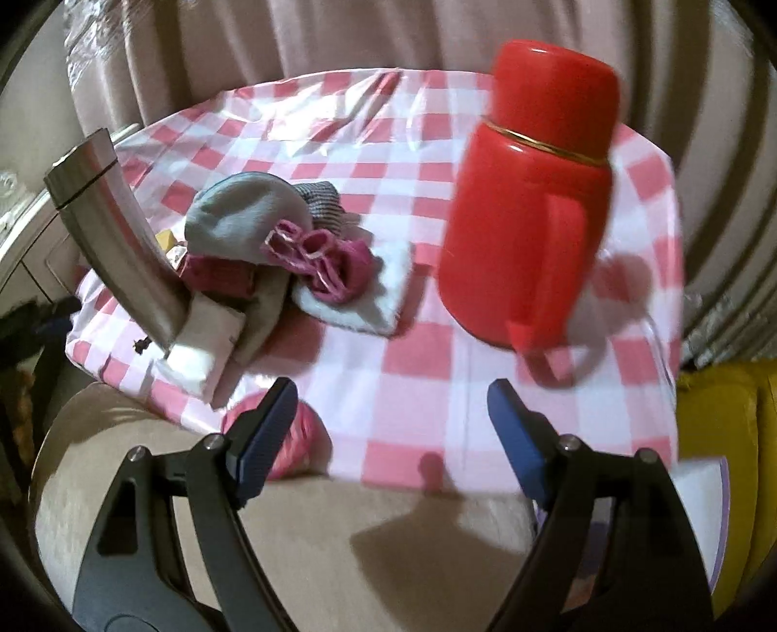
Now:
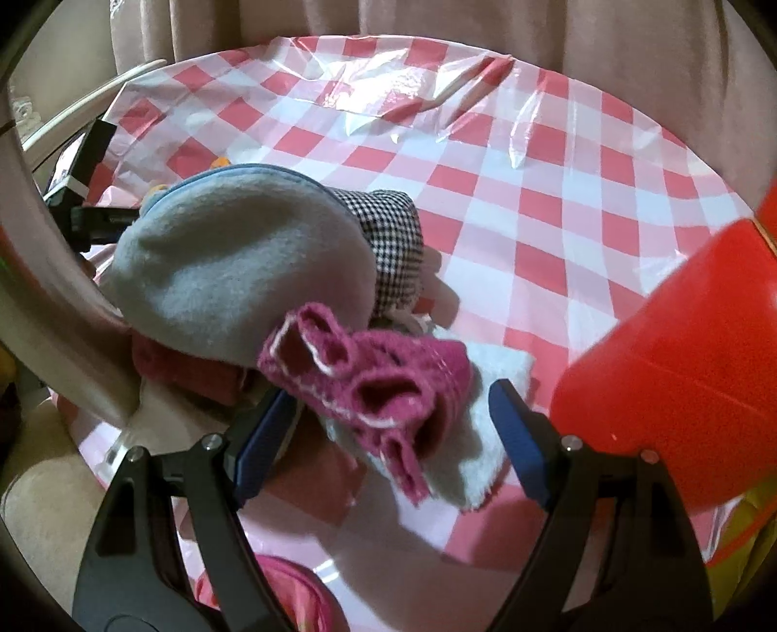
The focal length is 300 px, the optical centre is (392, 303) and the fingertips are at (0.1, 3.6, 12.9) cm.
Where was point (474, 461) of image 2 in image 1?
[383, 297]
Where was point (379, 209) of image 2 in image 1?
[310, 188]
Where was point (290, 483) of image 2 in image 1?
[282, 347]
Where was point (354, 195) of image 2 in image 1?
[296, 186]
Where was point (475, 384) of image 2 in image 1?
[381, 265]
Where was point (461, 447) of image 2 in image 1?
[375, 292]
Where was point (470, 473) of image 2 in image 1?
[382, 305]
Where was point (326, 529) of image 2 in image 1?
[306, 367]
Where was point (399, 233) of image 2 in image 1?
[322, 196]
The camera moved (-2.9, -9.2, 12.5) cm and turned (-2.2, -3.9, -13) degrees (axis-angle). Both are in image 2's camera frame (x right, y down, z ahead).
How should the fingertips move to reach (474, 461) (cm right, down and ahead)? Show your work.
In image 1: (383, 297)
Lens distortion: too large to triangulate
Estimated depth ≈ 13.1 cm
Right of the camera ≈ 4.1 cm
Down from the camera ≈ 7.9 cm
From the fingertips = (right, down, depth) - fingertips = (4.1, 7.9, 13.1) - (0.1, 3.6, 12.9) = (4.0, 4.3, 0.2) cm
Would closing now pinch that exact spot? no
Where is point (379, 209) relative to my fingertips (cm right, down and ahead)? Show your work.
In image 1: (310, 188)
Lens distortion: too large to triangulate
Estimated depth ≈ 16.7 cm
Right of the camera ≈ -0.8 cm
Down from the camera ≈ -5.4 cm
From the fingertips = (right, down, depth) - fingertips = (-0.8, -5.4, 16.7) - (0.1, 3.6, 12.9) = (-0.9, -9.0, 3.8) cm
Would closing now pinch that exact spot? no
